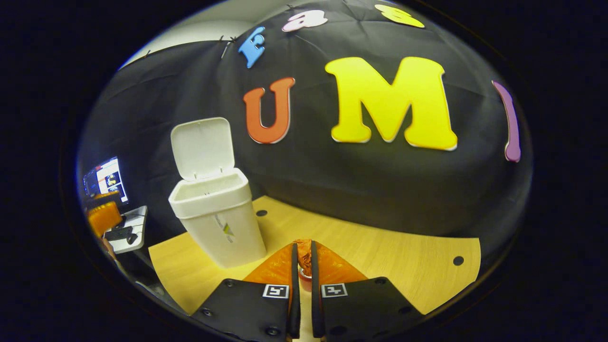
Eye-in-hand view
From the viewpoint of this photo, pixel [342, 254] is 40 cm away.
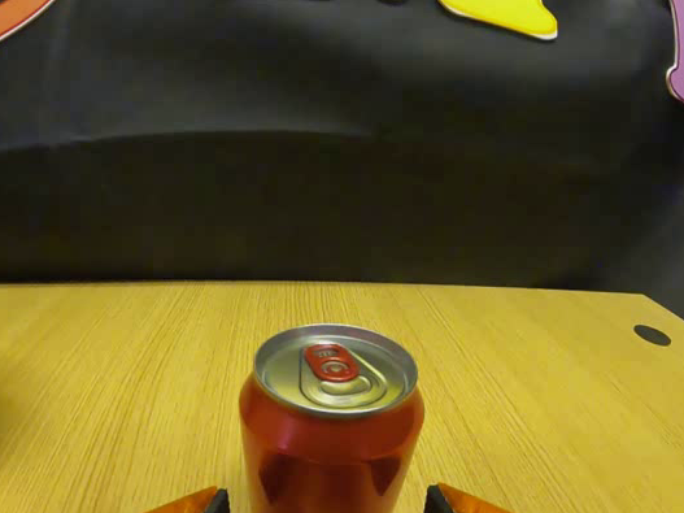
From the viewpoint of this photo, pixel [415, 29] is 33 cm away.
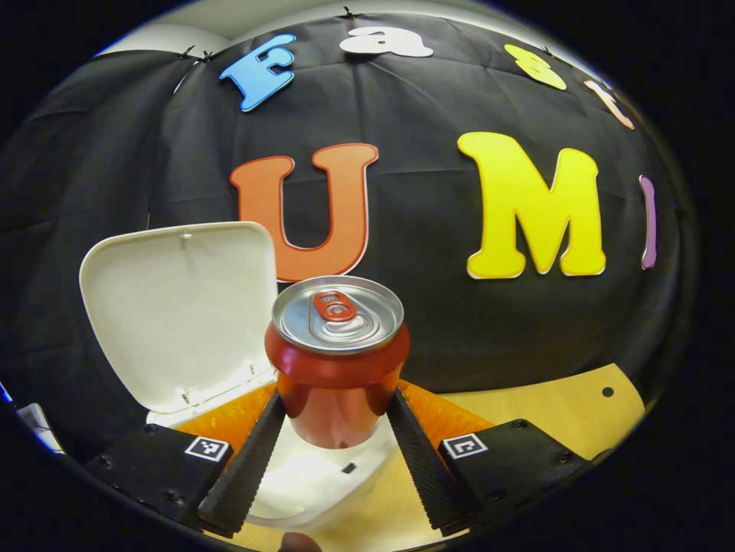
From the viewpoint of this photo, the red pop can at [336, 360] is 8 cm away.
